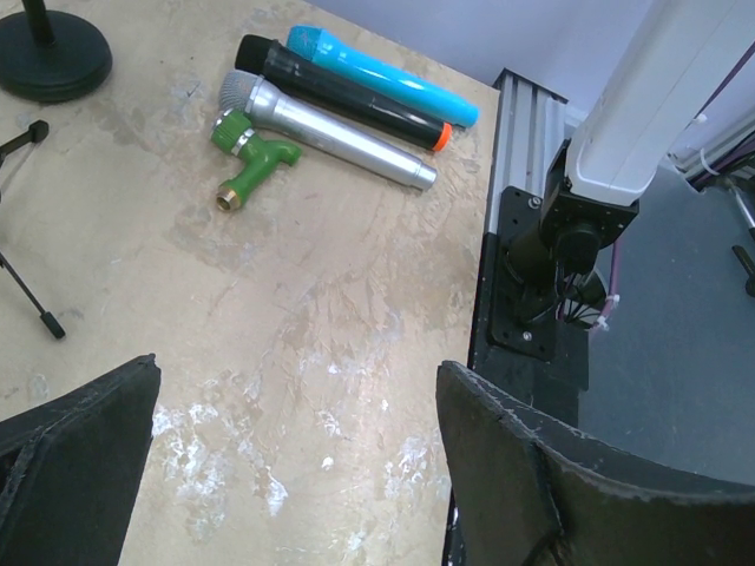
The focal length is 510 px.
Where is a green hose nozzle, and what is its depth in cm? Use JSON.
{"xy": [235, 138], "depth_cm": 47.2}
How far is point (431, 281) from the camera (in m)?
0.504
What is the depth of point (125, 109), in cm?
48.4
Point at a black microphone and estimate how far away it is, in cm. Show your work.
Position in the image: (267, 59)
Endpoints: (240, 47), (443, 146)
Size in pixels = √((443 − 240)² + (146 − 47)²) = 226 px
Real size ≈ 24.1 cm
Distance = focal length × real size / size in pixels = 510 × 24.1 / 226 = 54.4 cm
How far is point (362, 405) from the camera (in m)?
0.428
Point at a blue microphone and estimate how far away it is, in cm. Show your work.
Position in the image: (312, 41)
Endpoints: (289, 32), (473, 123)
Size in pixels = √((473 − 289)² + (123 − 32)²) = 205 px
Real size ≈ 23.5 cm
Distance = focal length × real size / size in pixels = 510 × 23.5 / 205 = 58.5 cm
